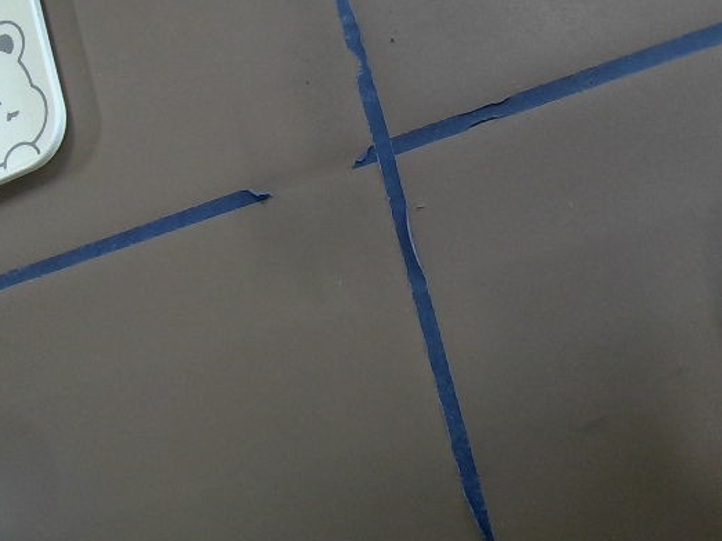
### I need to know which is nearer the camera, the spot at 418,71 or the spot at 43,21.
The spot at 418,71, by the look of it.

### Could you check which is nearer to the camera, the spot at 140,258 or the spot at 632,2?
The spot at 632,2 is nearer the lens.

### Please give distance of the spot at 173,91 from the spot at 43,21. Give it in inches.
roughly 4 in

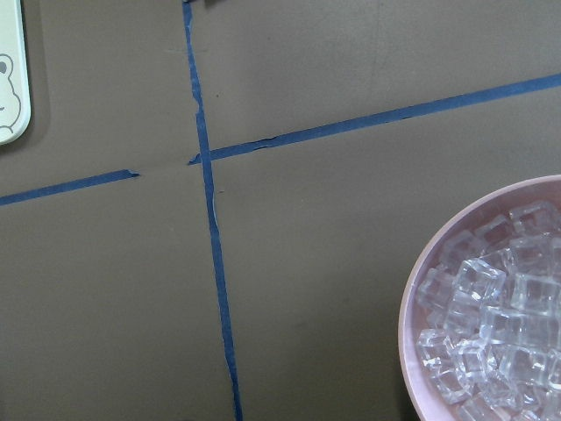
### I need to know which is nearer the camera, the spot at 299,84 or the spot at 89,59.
The spot at 299,84, by the look of it.

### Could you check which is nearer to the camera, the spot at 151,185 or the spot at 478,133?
The spot at 478,133 is nearer the lens.

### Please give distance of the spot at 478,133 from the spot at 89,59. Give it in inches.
roughly 16 in

